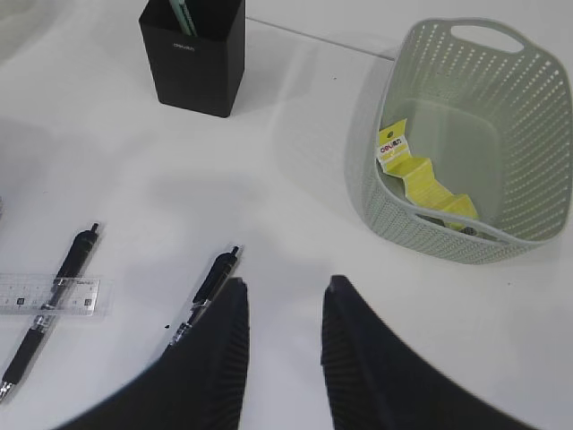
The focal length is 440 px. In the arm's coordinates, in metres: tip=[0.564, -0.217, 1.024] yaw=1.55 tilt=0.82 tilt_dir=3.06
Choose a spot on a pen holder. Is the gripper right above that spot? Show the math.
Pen holder: pixel (198, 71)
Where the gripper would land: (257, 348)
Error right in the picture ~ -0.058 m
Error up in the picture ~ 0.233 m
Picture right, in the arm's axes = (cos(yaw), sin(yaw)) = (cos(1.55), sin(1.55)) = (0.021, 1.000)
Picture up, in the arm's axes = (-sin(yaw), cos(yaw)) = (-1.000, 0.021)
Move = error right * picture right + error up * picture up = -0.058 * (0.021, 1.000) + 0.233 * (-1.000, 0.021) = (-0.234, -0.053) m
New position = tip + move = (0.564, -0.217) + (-0.234, -0.053) = (0.330, -0.270) m
Length of the move = sqrt((-0.234)**2 + (-0.053)**2) = 0.240 m
Lined up (within 0.02 m)? 0.240 >= 0.02, so no
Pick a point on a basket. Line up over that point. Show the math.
Basket: pixel (486, 109)
Where the gripper would land: (257, 348)
Error right in the picture ~ 0.236 m
Error up in the picture ~ 0.237 m
Picture right, in the arm's axes = (cos(yaw), sin(yaw)) = (cos(1.55), sin(1.55)) = (0.021, 1.000)
Picture up, in the arm's axes = (-sin(yaw), cos(yaw)) = (-1.000, 0.021)
Move = error right * picture right + error up * picture up = 0.236 * (0.021, 1.000) + 0.237 * (-1.000, 0.021) = (-0.232, 0.241) m
New position = tip + move = (0.564, -0.217) + (-0.232, 0.241) = (0.332, 0.024) m
Length of the move = sqrt((-0.232)**2 + 0.241**2) = 0.335 m
Lined up before moving (within 0.02 m)? 0.335 >= 0.02, so no
